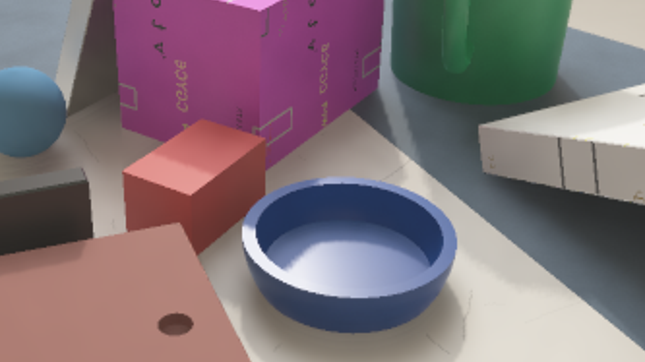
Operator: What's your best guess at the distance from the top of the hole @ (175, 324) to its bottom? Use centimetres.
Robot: 0.4
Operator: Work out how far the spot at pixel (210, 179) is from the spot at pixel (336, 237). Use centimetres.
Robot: 5.0
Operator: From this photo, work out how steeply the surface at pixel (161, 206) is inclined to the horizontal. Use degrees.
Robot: 90
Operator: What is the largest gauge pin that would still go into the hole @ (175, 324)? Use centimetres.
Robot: 1.0
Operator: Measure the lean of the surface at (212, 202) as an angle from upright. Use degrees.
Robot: 0
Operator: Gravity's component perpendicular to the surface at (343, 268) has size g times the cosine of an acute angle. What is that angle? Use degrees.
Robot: 0
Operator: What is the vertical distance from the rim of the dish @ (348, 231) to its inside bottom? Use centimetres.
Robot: 1.4
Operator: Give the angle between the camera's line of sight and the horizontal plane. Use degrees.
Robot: 31
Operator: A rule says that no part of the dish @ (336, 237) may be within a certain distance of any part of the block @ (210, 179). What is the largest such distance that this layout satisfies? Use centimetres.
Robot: 1.3
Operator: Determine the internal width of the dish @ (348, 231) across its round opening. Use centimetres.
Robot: 6.2
